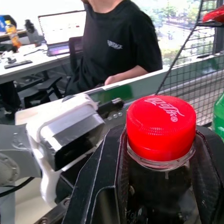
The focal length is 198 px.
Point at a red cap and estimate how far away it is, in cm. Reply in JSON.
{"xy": [160, 126], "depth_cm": 7.3}
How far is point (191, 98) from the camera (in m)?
0.470
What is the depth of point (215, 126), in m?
0.281
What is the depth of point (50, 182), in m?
0.156
